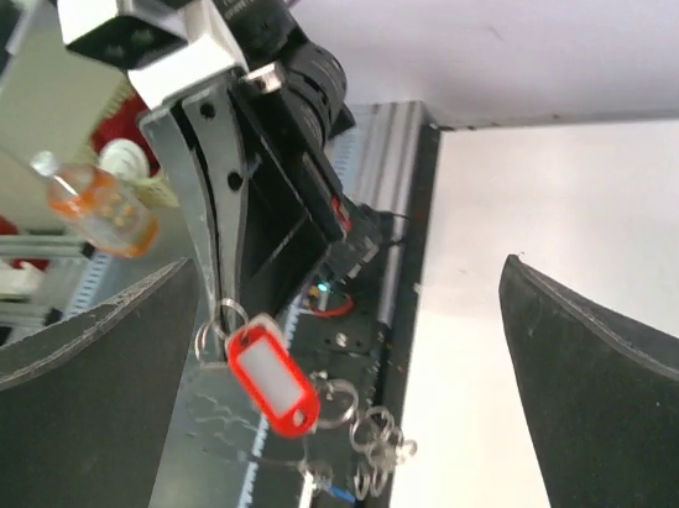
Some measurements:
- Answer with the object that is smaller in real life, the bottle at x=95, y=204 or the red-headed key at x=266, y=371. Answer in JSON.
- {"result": "red-headed key"}
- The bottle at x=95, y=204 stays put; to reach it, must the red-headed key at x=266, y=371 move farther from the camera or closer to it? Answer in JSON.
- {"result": "farther"}
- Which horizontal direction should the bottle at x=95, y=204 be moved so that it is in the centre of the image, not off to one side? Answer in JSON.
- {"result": "right"}
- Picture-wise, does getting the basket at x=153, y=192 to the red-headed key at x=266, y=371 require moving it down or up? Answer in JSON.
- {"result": "down"}
